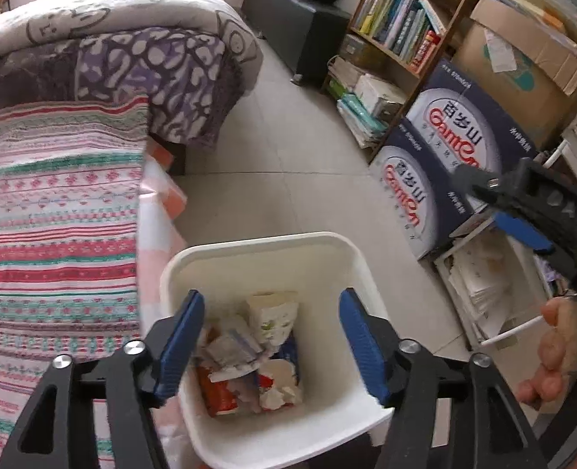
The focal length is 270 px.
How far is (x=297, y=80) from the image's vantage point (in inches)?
42.99

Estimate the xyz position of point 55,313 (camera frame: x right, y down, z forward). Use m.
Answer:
(-0.213, 0.076, 0.167)

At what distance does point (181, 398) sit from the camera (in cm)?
17.6

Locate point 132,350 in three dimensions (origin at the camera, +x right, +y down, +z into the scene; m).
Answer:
(-0.048, 0.037, 0.067)

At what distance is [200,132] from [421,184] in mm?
592

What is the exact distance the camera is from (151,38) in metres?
0.328

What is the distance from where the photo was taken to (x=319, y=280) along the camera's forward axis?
37.2 cm

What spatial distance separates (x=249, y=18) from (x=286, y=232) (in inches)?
74.86

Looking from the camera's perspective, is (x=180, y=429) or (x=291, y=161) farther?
(x=291, y=161)

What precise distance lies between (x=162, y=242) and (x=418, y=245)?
69.3cm

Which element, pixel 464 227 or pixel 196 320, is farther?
pixel 464 227

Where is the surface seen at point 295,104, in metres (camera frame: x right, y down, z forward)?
(0.034, -0.532, 0.999)

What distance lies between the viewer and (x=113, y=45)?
0.299 m

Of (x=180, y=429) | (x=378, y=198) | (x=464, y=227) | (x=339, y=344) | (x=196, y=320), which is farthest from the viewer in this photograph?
(x=378, y=198)

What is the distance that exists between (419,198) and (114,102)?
0.773 meters

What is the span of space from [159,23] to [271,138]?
52.6cm

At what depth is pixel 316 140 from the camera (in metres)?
0.893

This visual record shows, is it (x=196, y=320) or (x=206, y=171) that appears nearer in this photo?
(x=196, y=320)

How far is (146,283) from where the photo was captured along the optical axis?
8.62 inches

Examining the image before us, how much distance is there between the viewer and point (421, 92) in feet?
2.051

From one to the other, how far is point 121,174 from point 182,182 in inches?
14.41

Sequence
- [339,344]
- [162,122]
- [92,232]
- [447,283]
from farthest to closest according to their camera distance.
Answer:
[447,283], [162,122], [339,344], [92,232]

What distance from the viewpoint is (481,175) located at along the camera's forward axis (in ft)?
0.385
